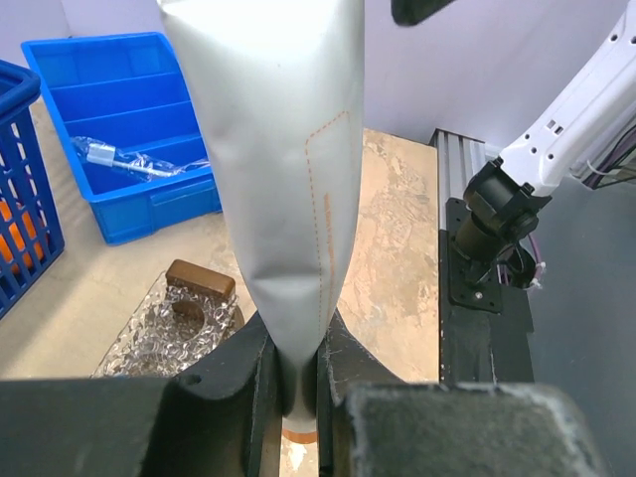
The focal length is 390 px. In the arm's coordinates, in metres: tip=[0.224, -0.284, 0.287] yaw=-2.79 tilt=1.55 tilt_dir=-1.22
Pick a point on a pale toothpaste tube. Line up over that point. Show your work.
Pale toothpaste tube: pixel (279, 179)
Going straight down, the gripper lands at: (270, 459)
Offset right in the picture ≈ -0.013 m (measured in the arm's xy plane; from this camera angle, the point appears right of the landing spot)
Offset up in the picture ≈ -0.028 m (measured in the arm's xy plane; from this camera angle, the point appears above the landing spot)
Picture right, in the arm's axes = (cos(yaw), sin(yaw)) = (cos(-2.79), sin(-2.79)) = (-0.939, -0.344)
Picture up, in the arm's axes = (-sin(yaw), cos(yaw)) = (0.344, -0.939)
Move = offset right · picture right + offset up · picture up = -0.013 · (-0.939, -0.344) + (-0.028) · (0.344, -0.939) = (0.003, 0.031) m
Target = tip + move = (0.224, -0.284) + (0.003, 0.031) = (0.227, -0.253) m
Length of the move = √(0.003² + 0.031²) = 0.031 m
Lined up before the move (within 0.02 m)? 0.031 ≥ 0.02, so no
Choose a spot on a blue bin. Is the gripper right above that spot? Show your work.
Blue bin: pixel (150, 213)
Going straight down, the gripper lands at: (270, 459)
Offset right in the picture ≈ -0.164 m
Offset up in the picture ≈ 0.243 m
Picture right, in the arm's axes = (cos(yaw), sin(yaw)) = (cos(-2.79), sin(-2.79)) = (-0.939, -0.344)
Picture up, in the arm's axes = (-sin(yaw), cos(yaw)) = (0.344, -0.939)
Move = offset right · picture right + offset up · picture up = -0.164 · (-0.939, -0.344) + 0.243 · (0.344, -0.939) = (0.238, -0.172) m
Target = tip + move = (0.224, -0.284) + (0.238, -0.172) = (0.462, -0.456) m
Length of the move = √(0.238² + (-0.172)²) = 0.294 m
Lined up (within 0.02 m)? 0.294 ≥ 0.02, so no
